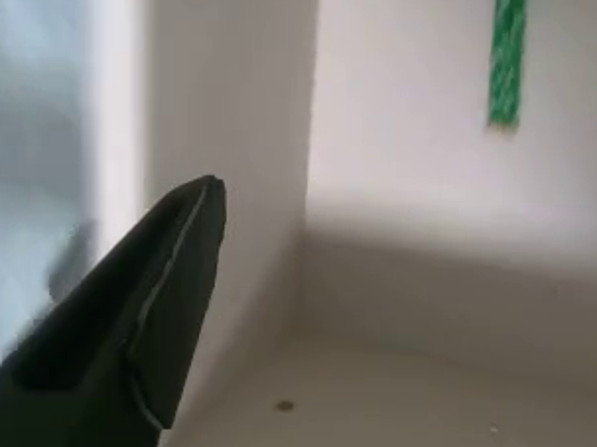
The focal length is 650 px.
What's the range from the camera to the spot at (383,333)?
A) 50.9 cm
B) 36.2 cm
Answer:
B)
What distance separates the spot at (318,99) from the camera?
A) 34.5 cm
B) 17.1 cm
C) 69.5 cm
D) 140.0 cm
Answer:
A)
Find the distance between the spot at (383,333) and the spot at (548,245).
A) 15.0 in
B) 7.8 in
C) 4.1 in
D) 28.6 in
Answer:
C)
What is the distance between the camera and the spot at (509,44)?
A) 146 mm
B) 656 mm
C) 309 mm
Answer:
C)
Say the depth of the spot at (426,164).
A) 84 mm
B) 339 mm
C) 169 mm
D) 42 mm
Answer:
B)
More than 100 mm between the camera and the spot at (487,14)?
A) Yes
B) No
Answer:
A)
